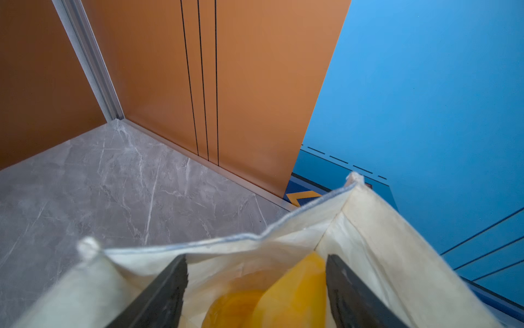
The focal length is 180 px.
Along the approach axis only, how far from the fingertips to the shopping bag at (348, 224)? Tell me briefly.
Something like 32mm.
Lateral offset direction of the shopping bag relative to the TCP: left or right? Tell me briefly.
Right, judging by the image.
